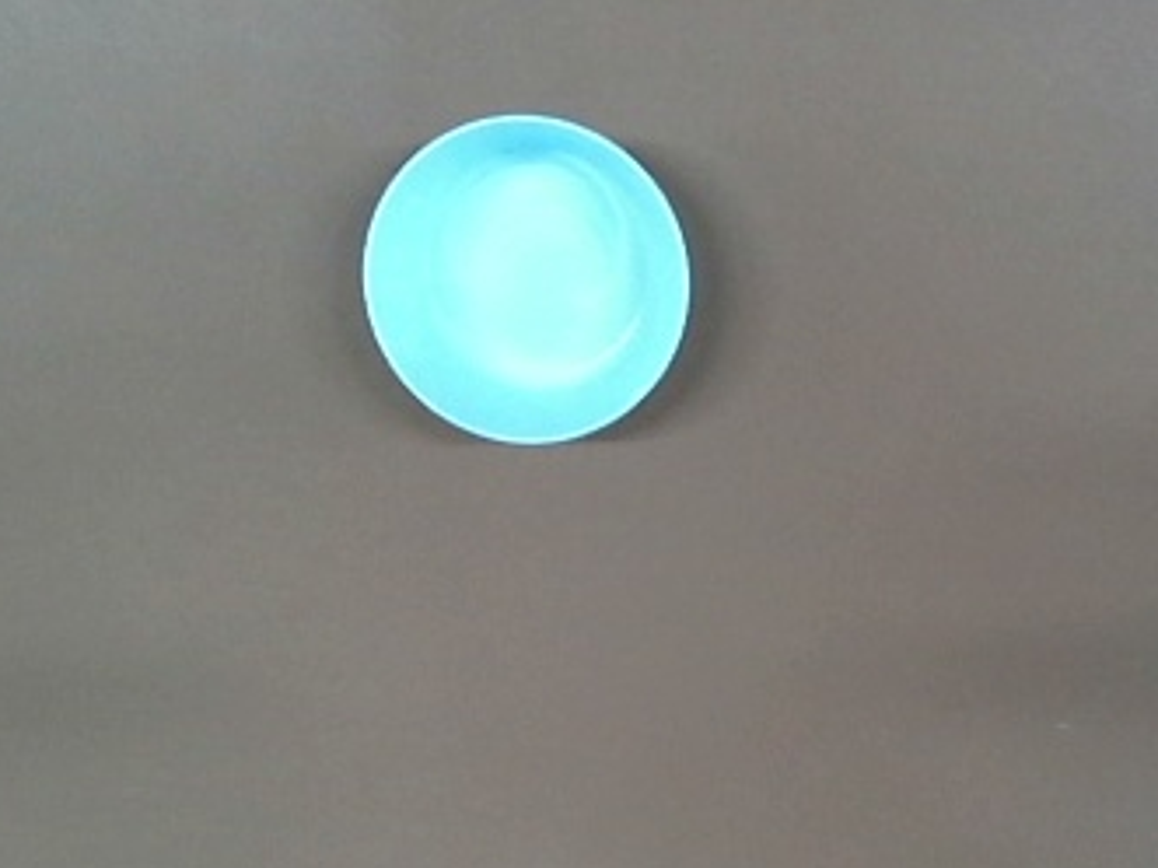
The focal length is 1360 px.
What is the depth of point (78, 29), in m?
0.509
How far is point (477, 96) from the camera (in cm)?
52.0
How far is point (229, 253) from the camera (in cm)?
53.6
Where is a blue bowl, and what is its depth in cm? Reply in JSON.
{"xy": [523, 281], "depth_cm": 54.0}
